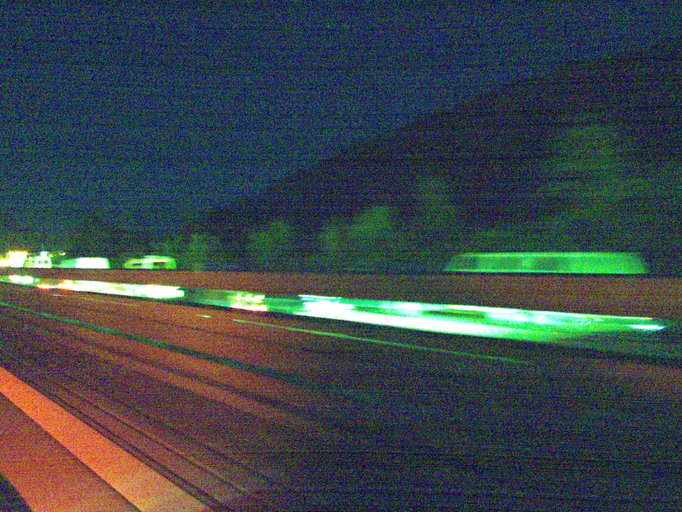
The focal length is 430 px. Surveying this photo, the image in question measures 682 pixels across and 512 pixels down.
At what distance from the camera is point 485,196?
266 ft

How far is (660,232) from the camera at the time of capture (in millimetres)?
24028

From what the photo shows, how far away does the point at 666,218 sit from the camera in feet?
80.3

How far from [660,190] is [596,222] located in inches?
130

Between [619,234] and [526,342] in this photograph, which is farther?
[619,234]

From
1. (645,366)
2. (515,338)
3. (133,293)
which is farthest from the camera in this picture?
(133,293)

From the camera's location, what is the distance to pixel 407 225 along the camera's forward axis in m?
31.6

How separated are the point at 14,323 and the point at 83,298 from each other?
60.5 feet

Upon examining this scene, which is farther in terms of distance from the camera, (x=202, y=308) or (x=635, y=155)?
(x=635, y=155)

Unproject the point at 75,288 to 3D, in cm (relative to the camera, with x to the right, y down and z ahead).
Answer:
(-359, 43, 558)

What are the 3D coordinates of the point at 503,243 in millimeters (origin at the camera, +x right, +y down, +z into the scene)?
(9791, -745, 26288)

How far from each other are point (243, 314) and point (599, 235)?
23194 millimetres

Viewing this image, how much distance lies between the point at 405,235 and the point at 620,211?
1307 centimetres

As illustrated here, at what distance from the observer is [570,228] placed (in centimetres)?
2508

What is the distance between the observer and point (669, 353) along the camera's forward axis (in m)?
1.58

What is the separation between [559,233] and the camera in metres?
24.3

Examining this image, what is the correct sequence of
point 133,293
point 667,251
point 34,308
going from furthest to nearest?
point 667,251, point 34,308, point 133,293

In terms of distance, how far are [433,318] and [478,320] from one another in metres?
0.90

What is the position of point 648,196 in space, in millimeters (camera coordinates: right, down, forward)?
(16251, -3046, 23406)

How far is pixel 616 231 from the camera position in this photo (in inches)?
920

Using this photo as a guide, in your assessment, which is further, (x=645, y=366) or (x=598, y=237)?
(x=598, y=237)

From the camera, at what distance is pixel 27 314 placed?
10.6m

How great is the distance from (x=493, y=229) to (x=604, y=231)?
20.0 feet
